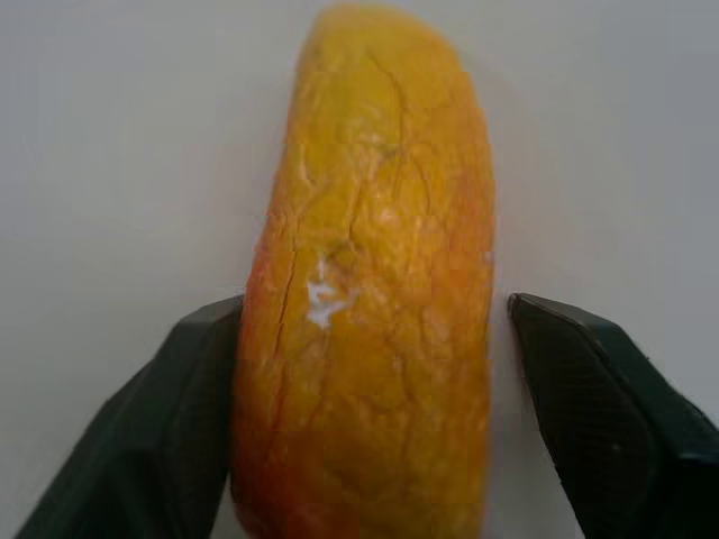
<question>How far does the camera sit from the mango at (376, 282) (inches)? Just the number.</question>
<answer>2.5</answer>
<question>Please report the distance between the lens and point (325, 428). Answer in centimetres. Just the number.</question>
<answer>6.1</answer>
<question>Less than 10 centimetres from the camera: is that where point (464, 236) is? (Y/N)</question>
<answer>Y.</answer>
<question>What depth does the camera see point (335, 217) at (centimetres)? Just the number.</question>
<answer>6.6</answer>
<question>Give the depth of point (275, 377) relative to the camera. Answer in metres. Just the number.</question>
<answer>0.064</answer>
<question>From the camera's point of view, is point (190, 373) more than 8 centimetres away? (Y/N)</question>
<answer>N.</answer>
